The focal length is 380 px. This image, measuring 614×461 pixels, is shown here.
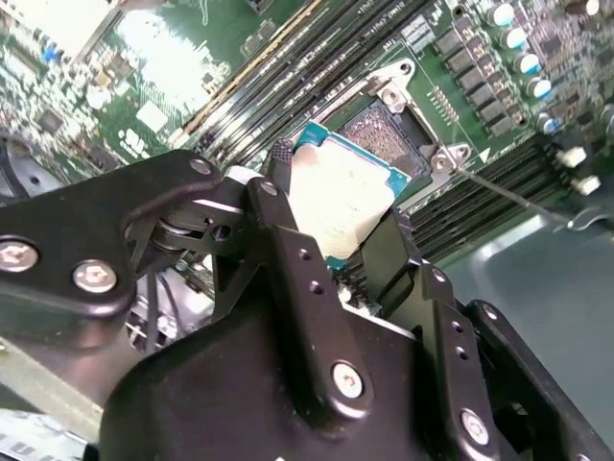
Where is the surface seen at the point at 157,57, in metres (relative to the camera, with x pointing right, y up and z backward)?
(-0.073, 0.085, -0.187)

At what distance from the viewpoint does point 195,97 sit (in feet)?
0.645

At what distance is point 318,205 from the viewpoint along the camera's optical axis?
0.147m

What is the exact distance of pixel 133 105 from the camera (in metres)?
0.200

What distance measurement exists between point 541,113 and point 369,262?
12.8 cm

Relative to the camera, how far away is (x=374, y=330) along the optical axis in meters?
0.088

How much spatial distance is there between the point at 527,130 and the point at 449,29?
0.069m

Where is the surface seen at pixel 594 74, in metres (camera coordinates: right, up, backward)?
(0.140, 0.075, -0.183)

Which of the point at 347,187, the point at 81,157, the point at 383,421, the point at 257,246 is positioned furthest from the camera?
the point at 81,157

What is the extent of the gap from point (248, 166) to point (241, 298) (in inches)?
5.20

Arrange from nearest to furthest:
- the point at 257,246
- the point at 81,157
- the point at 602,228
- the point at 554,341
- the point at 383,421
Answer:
the point at 383,421, the point at 257,246, the point at 554,341, the point at 602,228, the point at 81,157

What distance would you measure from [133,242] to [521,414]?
0.325 feet

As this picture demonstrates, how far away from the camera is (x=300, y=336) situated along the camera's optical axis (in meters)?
0.066

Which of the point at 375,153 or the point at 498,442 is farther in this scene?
the point at 375,153

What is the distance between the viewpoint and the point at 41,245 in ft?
0.199

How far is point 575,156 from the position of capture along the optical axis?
0.186 metres

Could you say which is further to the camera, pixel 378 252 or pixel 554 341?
pixel 554 341

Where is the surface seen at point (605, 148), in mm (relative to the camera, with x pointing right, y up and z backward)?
(161, 43, -202)

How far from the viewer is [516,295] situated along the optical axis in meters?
0.202

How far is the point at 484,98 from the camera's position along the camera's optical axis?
7.23 inches

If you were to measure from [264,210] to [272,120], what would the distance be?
113 mm

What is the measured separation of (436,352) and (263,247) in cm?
4.5

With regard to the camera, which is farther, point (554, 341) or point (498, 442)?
point (554, 341)
